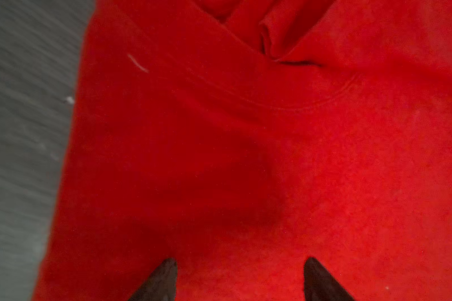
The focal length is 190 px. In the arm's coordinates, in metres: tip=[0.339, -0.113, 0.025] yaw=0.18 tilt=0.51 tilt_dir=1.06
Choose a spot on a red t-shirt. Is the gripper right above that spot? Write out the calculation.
Red t-shirt: at (282, 132)
Where the gripper would land: (227, 256)
Offset right in the picture ≈ 0.032 m
Offset up in the picture ≈ 0.065 m
Picture right, in the arm's axes = (cos(yaw), sin(yaw)) = (cos(0.18), sin(0.18)) = (0.984, 0.179)
Picture up, in the arm's axes = (-sin(yaw), cos(yaw)) = (-0.179, 0.984)
Move = offset right × picture right + offset up × picture up = 0.032 × (0.984, 0.179) + 0.065 × (-0.179, 0.984) = (0.020, 0.070) m
Target = tip + move = (0.339, -0.113) + (0.020, 0.070) = (0.359, -0.043) m
Distance to move = √(0.020² + 0.070²) = 0.073 m
Lined up (within 0.02 m)? 0.073 ≥ 0.02, so no
